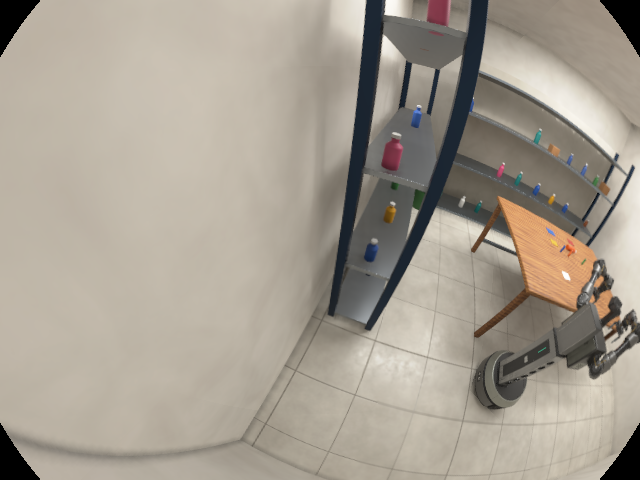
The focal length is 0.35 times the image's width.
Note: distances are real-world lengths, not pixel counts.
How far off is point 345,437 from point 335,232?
1560 mm

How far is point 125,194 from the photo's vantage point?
0.236 meters

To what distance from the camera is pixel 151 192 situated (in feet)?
0.924

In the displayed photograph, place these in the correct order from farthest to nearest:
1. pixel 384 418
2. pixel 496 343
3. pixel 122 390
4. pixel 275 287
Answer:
1. pixel 496 343
2. pixel 384 418
3. pixel 275 287
4. pixel 122 390

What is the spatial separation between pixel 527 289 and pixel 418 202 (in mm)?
2122

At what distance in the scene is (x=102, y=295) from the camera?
22.4 cm

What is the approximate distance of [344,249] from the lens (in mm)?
1254

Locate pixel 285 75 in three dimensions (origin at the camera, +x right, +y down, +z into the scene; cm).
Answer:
(-9.2, -43.8, 47.3)

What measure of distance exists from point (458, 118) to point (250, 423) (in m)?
2.100

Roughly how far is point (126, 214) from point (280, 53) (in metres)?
0.500

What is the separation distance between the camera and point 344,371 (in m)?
1.523

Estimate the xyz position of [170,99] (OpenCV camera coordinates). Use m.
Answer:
(-0.234, -0.220, 0.243)

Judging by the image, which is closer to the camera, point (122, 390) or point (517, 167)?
point (122, 390)

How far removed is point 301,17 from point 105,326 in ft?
2.770

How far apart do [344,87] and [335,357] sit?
1812 mm

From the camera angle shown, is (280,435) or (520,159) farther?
(520,159)

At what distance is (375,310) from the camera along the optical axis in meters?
1.530

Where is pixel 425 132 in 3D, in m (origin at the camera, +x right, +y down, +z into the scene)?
(0.853, -0.869, 1.510)

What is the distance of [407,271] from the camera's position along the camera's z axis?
2260 millimetres

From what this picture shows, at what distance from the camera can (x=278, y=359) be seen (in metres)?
1.326

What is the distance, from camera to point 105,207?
20.8 cm

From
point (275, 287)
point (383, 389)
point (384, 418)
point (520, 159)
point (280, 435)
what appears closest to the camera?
point (275, 287)

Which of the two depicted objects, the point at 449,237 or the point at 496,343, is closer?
the point at 496,343
